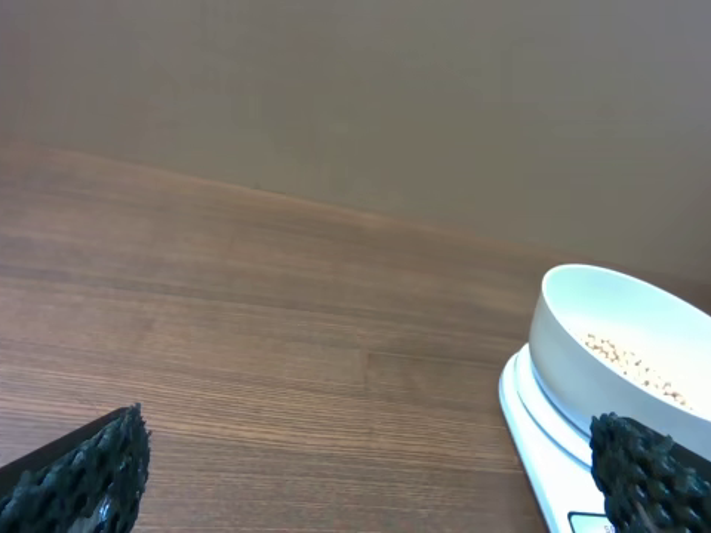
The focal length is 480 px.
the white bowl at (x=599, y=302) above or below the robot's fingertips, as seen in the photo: above
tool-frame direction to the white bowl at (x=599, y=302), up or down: down
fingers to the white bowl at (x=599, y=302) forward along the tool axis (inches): 10.9
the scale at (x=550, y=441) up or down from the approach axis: down
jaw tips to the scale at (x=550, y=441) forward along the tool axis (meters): 0.166
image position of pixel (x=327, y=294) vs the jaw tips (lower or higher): higher
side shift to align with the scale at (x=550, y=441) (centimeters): right: 11.3
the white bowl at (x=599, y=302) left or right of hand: right
